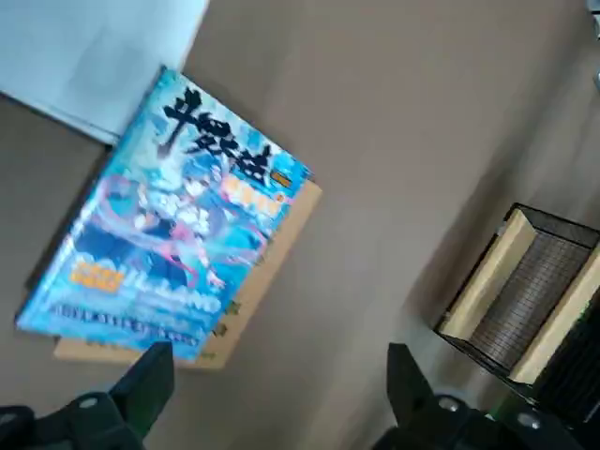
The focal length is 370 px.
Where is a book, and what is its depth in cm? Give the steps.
Pixel: (188, 201)
Endpoints: (103, 343), (239, 117)
Apparent span = √((239 − 103)² + (343 − 117)²) = 264 px
Actual span ≈ 21.5 cm
Depth = focal length × actual span ÷ apparent span = 370 × 21.5 ÷ 264 = 30.1 cm
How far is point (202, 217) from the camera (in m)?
0.299
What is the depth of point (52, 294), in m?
0.262
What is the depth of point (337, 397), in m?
0.607
